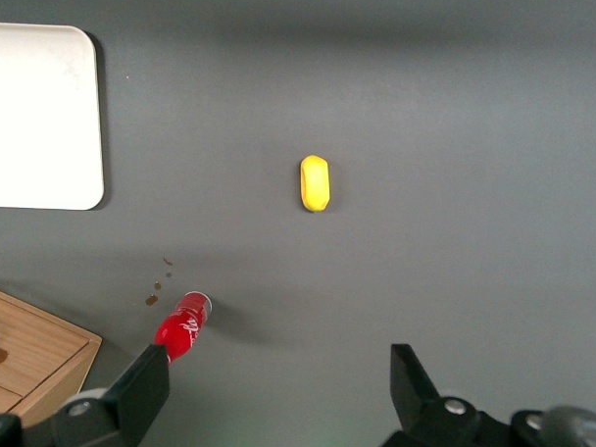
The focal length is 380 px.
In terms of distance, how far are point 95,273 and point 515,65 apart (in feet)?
2.406

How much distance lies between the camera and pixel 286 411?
670 millimetres

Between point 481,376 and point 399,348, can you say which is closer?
point 399,348

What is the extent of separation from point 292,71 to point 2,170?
1.558ft

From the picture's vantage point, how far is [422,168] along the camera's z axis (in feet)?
1.925

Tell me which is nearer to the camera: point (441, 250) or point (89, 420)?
point (89, 420)

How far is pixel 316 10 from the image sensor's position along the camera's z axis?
1.775ft

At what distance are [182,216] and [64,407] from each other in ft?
1.696

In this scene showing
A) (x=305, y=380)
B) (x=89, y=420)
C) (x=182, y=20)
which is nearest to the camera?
(x=89, y=420)

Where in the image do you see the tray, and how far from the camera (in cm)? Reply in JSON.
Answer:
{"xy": [38, 115], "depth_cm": 56.6}

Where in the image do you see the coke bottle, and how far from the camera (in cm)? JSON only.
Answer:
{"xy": [182, 325], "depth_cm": 51.6}

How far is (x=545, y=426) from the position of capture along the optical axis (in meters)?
0.088

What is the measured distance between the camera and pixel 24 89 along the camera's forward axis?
0.559 metres

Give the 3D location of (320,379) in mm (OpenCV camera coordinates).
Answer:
(38, 273, 658)

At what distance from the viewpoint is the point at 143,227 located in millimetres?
603

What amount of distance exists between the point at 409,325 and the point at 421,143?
303 mm

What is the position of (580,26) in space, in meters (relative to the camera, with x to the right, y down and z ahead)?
(0.415, -0.289, 0.548)

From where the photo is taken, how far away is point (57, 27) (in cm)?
54.2

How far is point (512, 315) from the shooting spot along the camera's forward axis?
637 millimetres
